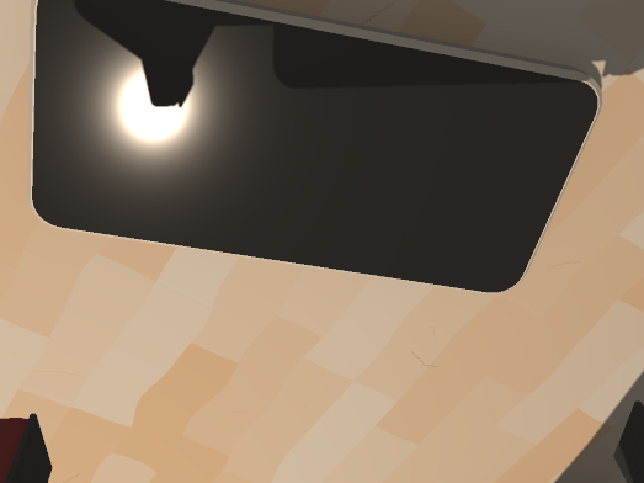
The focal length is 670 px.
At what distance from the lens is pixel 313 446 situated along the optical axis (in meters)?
0.264

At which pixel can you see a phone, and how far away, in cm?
[293, 136], 18.6 cm

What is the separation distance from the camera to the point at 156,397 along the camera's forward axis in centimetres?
24.4

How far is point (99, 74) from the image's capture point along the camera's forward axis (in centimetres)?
17.2

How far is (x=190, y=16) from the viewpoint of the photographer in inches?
6.55

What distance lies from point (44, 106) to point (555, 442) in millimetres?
224

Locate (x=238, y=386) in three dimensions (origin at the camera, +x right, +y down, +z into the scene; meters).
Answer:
(-0.031, 0.053, 0.244)

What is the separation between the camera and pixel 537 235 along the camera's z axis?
0.690ft

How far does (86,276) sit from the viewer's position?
21.4 cm

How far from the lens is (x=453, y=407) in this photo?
258 millimetres

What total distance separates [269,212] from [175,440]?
0.362 feet

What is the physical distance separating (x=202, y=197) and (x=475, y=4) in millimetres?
92

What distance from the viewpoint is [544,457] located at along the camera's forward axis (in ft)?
0.907

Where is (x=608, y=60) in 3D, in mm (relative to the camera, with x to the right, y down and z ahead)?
(80, -51, 191)
